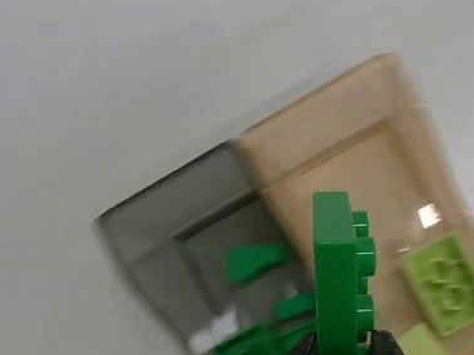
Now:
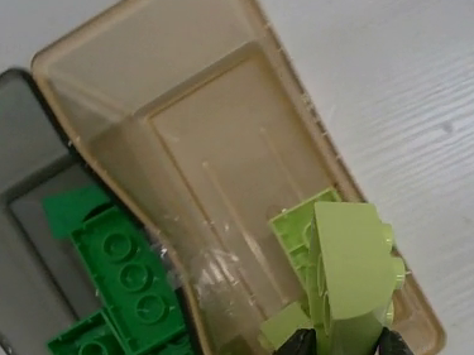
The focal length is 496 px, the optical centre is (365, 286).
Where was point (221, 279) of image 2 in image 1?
hidden
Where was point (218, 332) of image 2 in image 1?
hidden
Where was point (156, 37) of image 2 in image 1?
[323, 115]
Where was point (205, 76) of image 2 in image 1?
[344, 143]
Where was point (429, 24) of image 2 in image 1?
out of view
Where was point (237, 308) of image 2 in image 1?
hidden
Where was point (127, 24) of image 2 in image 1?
[310, 107]
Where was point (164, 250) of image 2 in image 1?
hidden
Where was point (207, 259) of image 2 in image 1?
hidden
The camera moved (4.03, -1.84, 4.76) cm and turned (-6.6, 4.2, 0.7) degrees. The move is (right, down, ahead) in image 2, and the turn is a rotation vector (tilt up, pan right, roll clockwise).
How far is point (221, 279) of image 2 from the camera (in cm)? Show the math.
Same point in image 1: hidden, so can't triangulate
Estimated depth ≈ 23.4 cm
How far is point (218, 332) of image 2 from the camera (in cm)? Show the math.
Same point in image 1: hidden, so can't triangulate
Estimated depth ≈ 20.6 cm
